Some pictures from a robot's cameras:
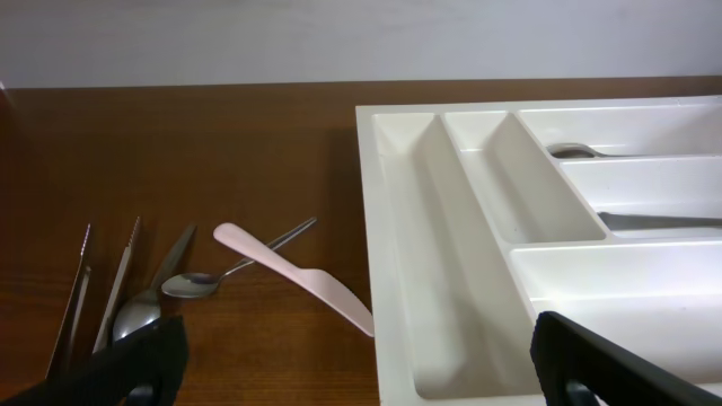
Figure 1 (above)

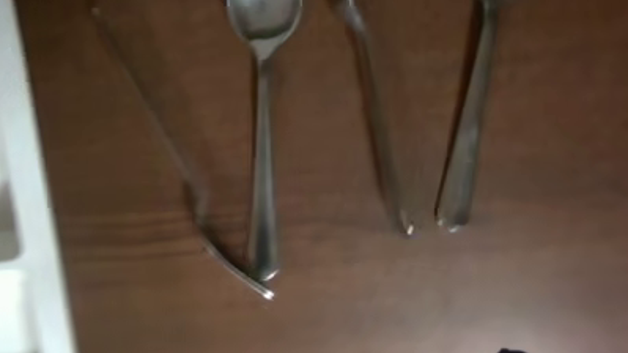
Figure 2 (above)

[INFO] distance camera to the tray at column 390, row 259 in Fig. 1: 24.4 centimeters
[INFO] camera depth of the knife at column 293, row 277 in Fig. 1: 29.4 centimeters
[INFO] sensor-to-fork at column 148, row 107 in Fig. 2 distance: 28.6 centimeters
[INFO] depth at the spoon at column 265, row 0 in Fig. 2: 27.4 centimeters
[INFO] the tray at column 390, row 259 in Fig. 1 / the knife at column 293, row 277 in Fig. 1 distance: 9.2 centimeters
